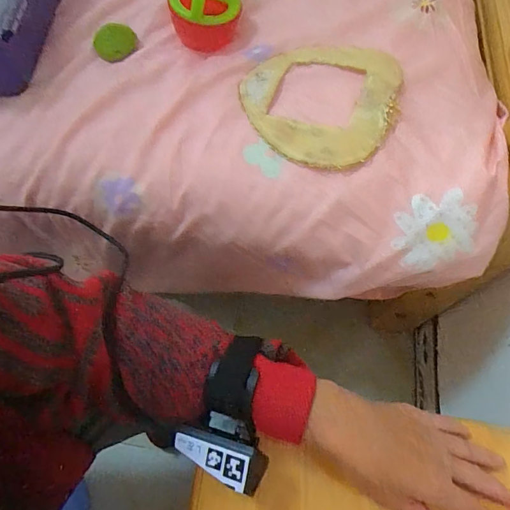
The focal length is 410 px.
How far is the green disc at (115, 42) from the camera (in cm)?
47.2
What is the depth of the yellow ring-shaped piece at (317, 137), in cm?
42.7
